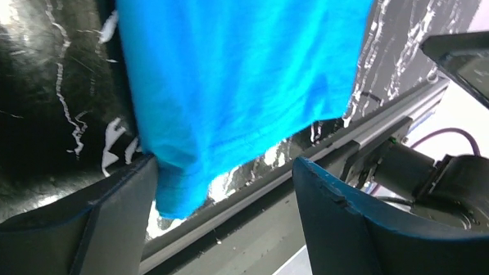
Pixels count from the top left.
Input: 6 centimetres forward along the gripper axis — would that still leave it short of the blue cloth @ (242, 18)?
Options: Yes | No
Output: No
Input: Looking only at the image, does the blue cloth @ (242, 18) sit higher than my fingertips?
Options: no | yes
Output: yes
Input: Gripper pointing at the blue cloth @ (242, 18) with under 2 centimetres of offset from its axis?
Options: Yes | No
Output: No
